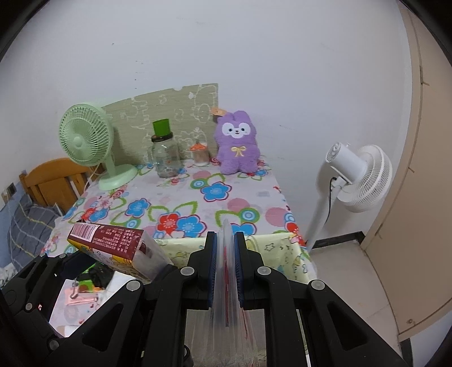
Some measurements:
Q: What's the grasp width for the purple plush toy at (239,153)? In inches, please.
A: approx. 4.7 inches
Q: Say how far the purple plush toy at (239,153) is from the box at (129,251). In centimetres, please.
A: approx. 47.1 centimetres
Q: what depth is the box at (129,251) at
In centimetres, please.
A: approx. 7.8 centimetres
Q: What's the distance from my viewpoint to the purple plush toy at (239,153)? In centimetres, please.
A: approx. 51.4 centimetres
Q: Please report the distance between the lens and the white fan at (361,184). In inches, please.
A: approx. 19.0 inches
